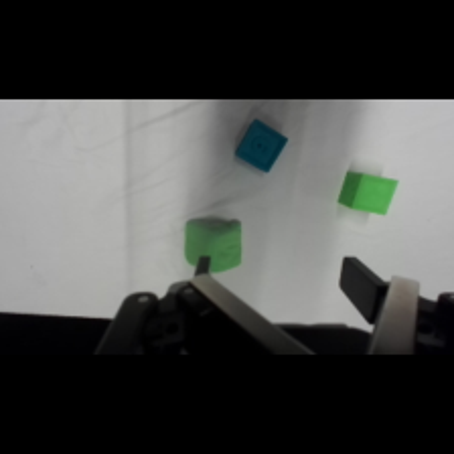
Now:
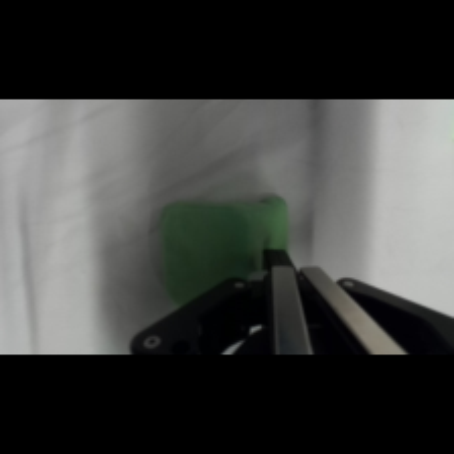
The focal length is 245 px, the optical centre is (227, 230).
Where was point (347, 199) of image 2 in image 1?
[273, 226]
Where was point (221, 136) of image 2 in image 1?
[214, 194]
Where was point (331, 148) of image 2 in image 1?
[267, 202]
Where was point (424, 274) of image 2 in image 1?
[312, 266]
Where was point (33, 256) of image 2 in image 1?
[135, 235]
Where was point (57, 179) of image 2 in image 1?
[146, 207]
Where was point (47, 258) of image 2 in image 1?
[140, 236]
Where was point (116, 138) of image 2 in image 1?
[170, 192]
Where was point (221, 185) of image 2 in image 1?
[212, 214]
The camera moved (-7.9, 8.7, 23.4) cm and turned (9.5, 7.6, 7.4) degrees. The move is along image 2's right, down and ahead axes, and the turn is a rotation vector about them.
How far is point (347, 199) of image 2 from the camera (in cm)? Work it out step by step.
Match in image 1: (273, 226)
Lens distortion: small
Corrected for the turn = (273, 226) rotated by (-9.5, -7.6, -7.4) degrees = (242, 263)
Disparity in x = 242 - 347 = -105 px
Pixels from centre = 242 - 227 = 15 px
Depth = (focal length × move right - pixels from centre × move ahead) / disparity = (245 × (-7.9) - 15 × 23.4) / (-105) = (-1935.5 - 351) / (-105) = -2286.5 / (-105) = 21.8 cm
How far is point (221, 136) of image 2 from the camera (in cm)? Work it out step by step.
Match in image 1: (214, 194)
Lens distortion: small
Corrected for the turn = (214, 194) rotated by (-9.5, -7.6, -7.4) degrees = (179, 239)
Disparity in y = 239 - 136 = 103 px
Pixels from centre = 239 - 230 = 9 px
Depth = (focal length × move down - pixels from centre × move ahead) / disparity = (245 × 8.7 - 9 × 23.4) / 103 = (2131.5 - 210.6) / 103 = 1920.9 / 103 = 18.6 cm
